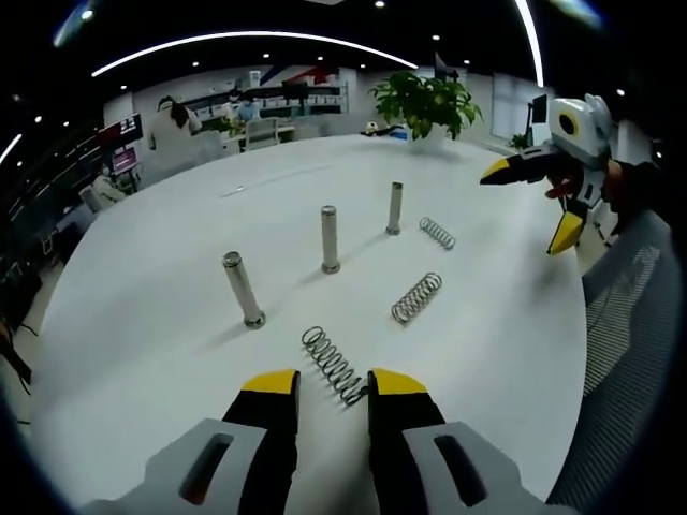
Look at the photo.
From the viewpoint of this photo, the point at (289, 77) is 429 cm away.
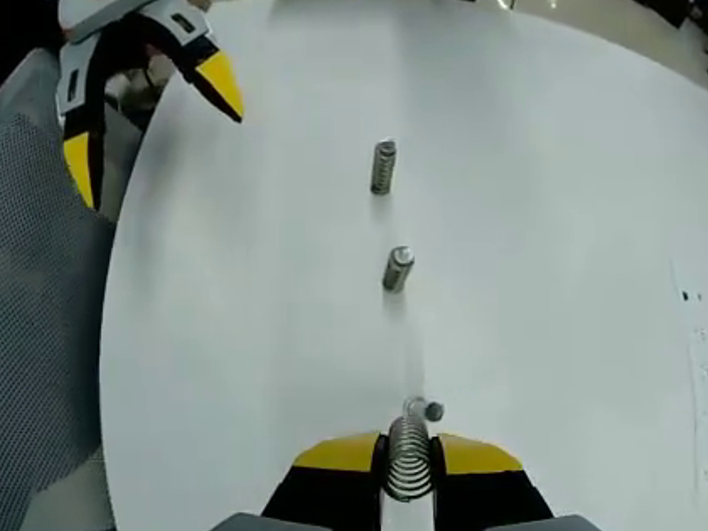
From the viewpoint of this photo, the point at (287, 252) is 27 cm away.
